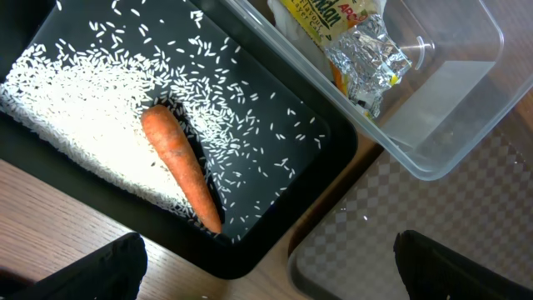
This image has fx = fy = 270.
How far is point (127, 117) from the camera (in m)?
0.236
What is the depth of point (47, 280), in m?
0.064
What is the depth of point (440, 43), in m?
0.249
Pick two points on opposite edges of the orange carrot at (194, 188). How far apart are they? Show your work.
Actual size ~ 13.3 cm
Edge pixels: (150, 108), (219, 233)
Apparent size = sqrt((219 - 150)**2 + (233 - 108)**2) = 143 px
